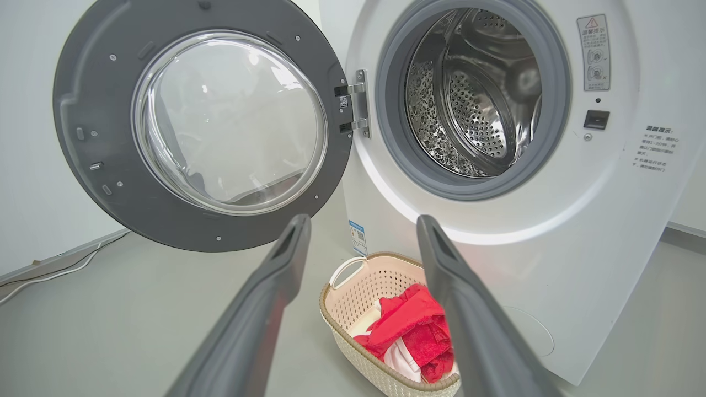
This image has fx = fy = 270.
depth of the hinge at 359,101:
20 in
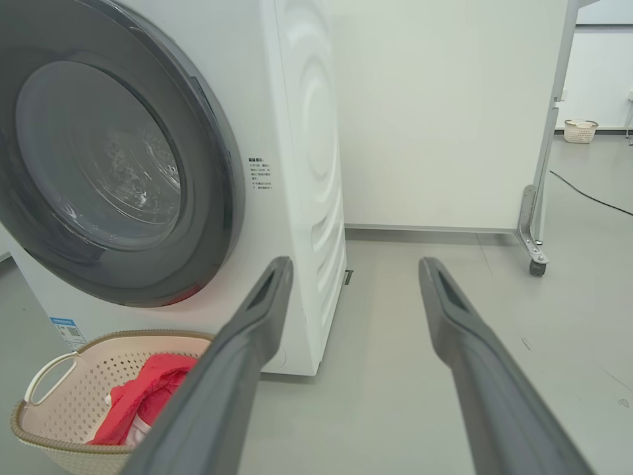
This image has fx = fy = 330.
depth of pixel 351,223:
42 in
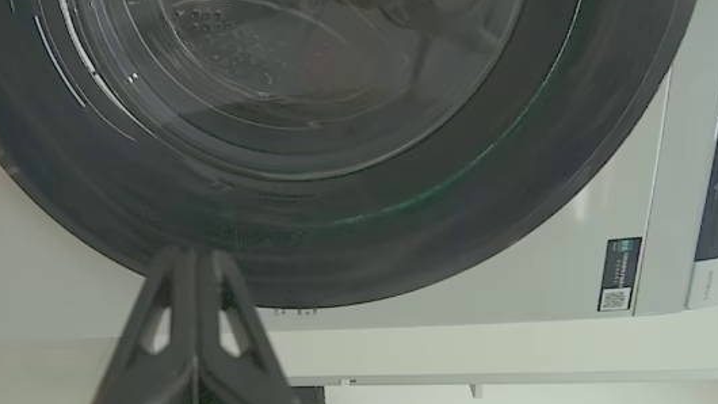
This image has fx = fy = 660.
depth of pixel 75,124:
16 in
